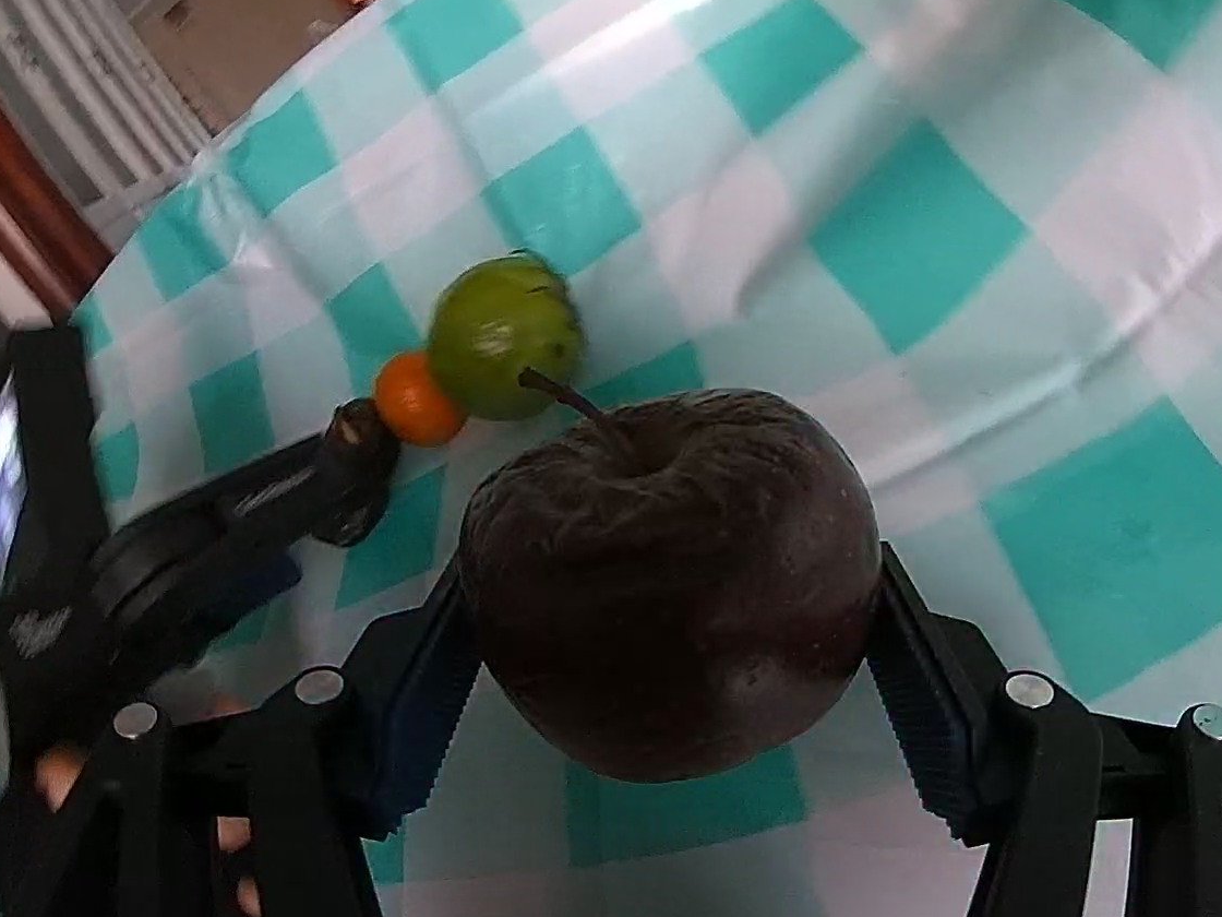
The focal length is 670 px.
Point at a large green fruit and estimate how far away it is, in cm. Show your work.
Location: (508, 316)
Edges: (452, 396), (560, 278)
Size in pixels = √((560 − 452)² + (396 − 278)²) = 160 px
Physical size ≈ 5.9 cm
Depth = focal length × physical size / size in pixels = 670 × 5.9 / 160 = 24.7 cm
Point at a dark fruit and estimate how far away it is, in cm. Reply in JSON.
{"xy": [672, 567], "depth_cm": 8.5}
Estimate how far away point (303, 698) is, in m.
0.069
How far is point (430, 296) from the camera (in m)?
0.290
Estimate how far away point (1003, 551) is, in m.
0.132
